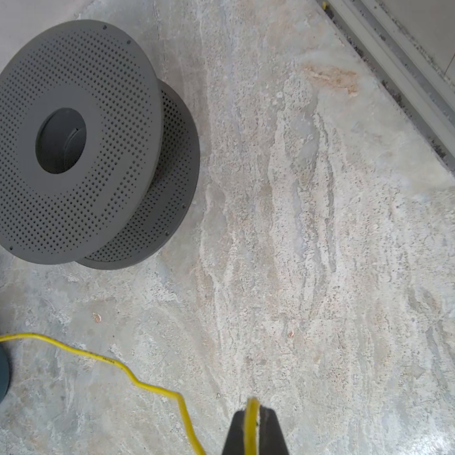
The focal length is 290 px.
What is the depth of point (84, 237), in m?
0.236
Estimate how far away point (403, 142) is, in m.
0.244
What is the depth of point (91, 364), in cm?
30.3
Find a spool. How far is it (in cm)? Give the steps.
Pixel: (86, 141)
Edge pixels: (77, 261), (99, 21)
Span in pixels = √((99 − 77)² + (261 − 21)²) = 241 px
Actual span ≈ 19.1 cm
Distance = focal length × actual span ÷ span in pixels = 290 × 19.1 ÷ 241 = 23.0 cm
